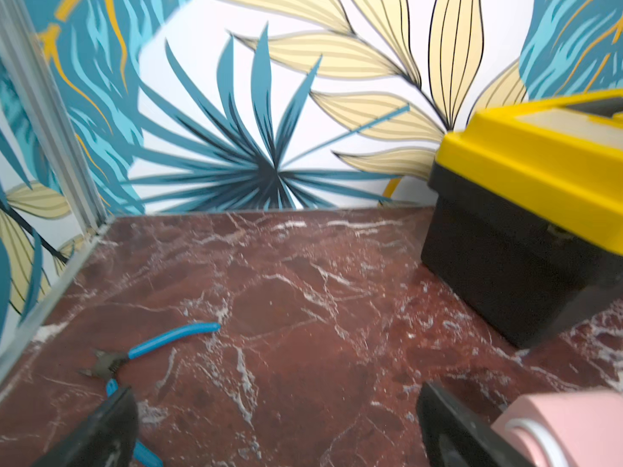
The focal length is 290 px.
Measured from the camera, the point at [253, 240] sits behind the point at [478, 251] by 10 cm.
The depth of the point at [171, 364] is 26 cm.
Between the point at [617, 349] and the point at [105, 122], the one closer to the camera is the point at [617, 349].
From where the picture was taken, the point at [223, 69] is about 38 cm away.
